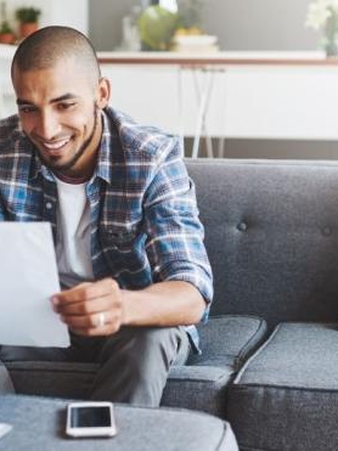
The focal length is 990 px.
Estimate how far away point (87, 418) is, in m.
1.33
